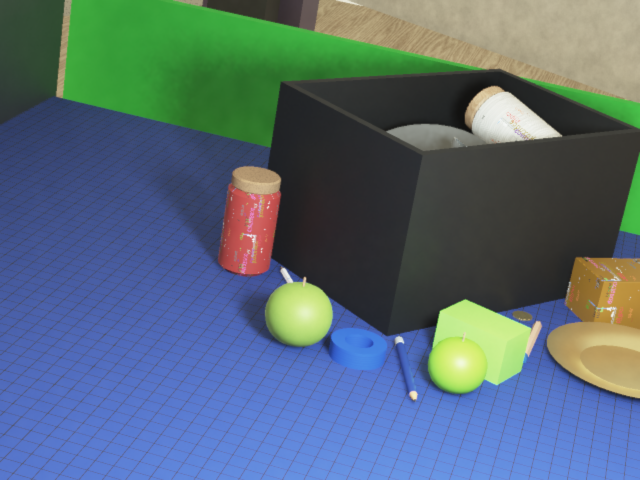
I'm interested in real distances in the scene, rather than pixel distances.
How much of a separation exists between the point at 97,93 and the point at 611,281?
3.222 feet

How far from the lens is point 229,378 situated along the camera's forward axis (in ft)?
4.65

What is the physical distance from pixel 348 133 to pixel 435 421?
0.36 meters

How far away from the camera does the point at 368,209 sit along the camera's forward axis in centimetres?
156.6

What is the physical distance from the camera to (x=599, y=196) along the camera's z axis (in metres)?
1.71

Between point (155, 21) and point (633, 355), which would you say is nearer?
point (633, 355)

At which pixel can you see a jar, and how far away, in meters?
[249,221], 1.626 meters

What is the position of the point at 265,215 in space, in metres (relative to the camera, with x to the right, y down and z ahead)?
(-0.064, -0.029, 1.628)

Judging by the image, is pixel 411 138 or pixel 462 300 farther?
pixel 411 138

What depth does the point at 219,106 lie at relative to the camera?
2.21m

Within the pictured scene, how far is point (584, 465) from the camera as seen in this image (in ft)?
4.48

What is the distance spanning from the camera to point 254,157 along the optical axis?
206.8 cm

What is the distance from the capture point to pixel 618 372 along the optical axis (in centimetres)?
156.7

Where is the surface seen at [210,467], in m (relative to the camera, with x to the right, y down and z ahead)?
(-0.100, 0.207, 1.254)

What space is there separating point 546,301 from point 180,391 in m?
0.56

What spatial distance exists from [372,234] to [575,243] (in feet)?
0.99

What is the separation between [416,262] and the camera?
154.9 centimetres

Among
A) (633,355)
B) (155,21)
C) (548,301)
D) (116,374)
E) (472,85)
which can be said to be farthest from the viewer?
(155,21)
